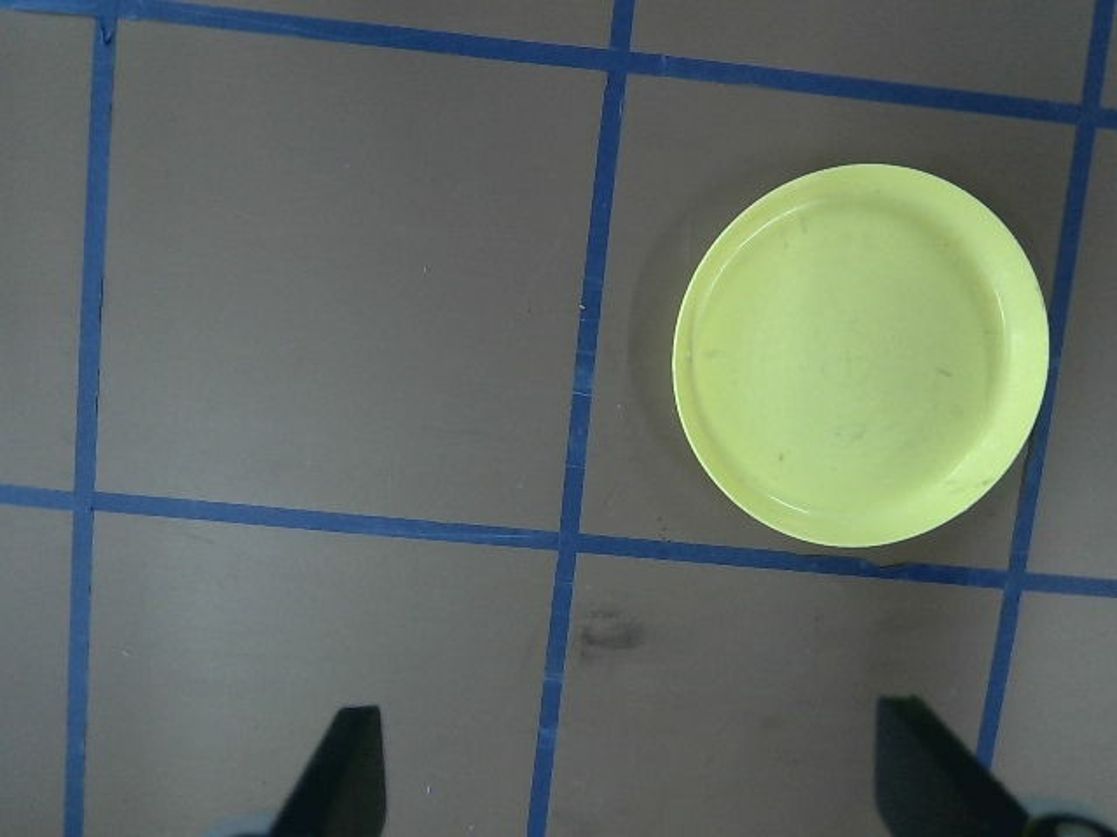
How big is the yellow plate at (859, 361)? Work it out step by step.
Physical size ≈ 18.3 cm
Edge pixels: (724, 492), (997, 219)
Size in pixels = √((997 − 724)² + (492 − 219)²) = 386 px
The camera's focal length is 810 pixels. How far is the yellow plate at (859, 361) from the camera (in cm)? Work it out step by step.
Distance from the camera = focal length × physical size ÷ size in pixels = 810 × 18.3 ÷ 386 = 38.4 cm
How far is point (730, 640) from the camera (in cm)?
42.1
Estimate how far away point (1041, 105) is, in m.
0.393
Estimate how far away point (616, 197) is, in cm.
39.2
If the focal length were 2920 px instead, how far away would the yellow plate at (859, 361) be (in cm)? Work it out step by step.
Distance from the camera = focal length × physical size ÷ size in pixels = 2920 × 18.3 ÷ 386 = 138.4 cm
